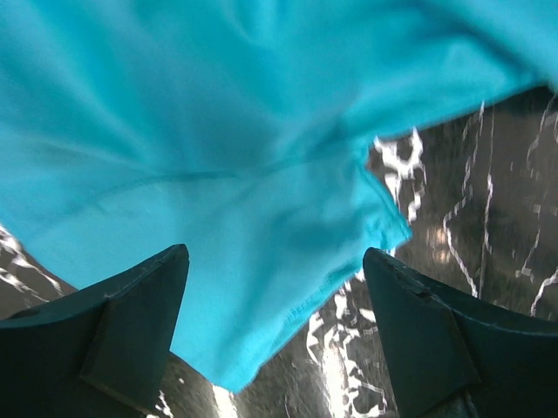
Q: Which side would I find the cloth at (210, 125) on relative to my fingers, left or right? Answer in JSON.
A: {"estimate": "left"}
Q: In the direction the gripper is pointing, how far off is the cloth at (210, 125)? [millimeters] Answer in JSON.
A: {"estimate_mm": 42}
